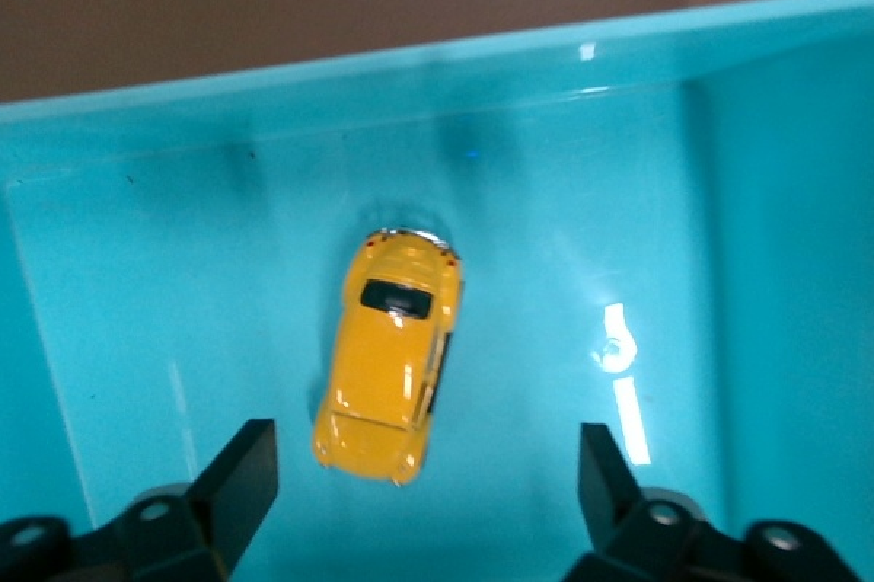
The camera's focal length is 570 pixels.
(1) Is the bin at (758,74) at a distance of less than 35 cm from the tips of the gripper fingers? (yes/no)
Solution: yes
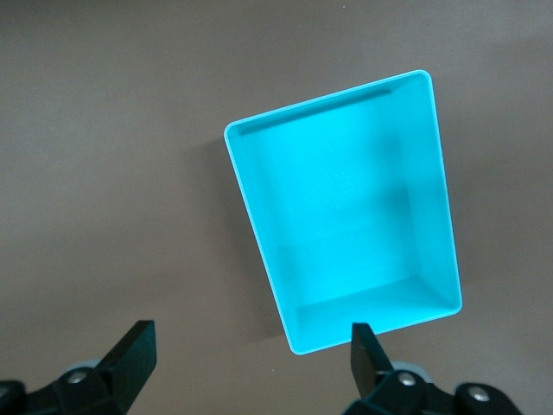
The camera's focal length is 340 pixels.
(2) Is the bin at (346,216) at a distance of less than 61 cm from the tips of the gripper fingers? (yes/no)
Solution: yes
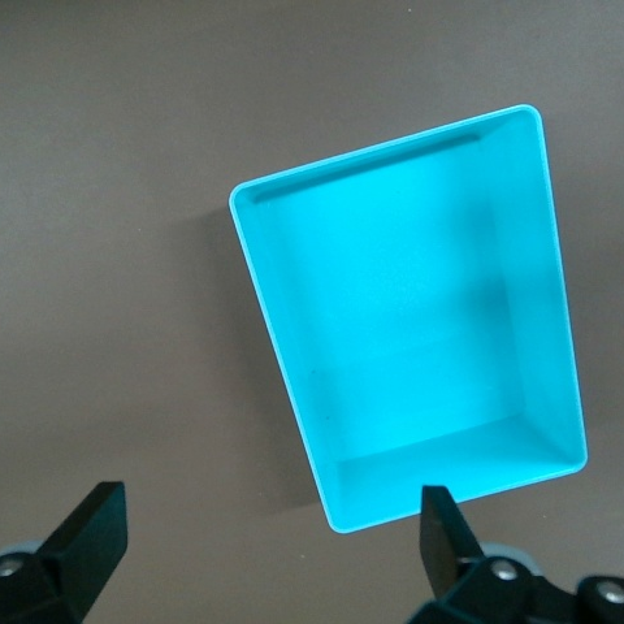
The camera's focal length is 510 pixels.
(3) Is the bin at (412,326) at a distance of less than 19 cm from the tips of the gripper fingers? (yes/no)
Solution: no
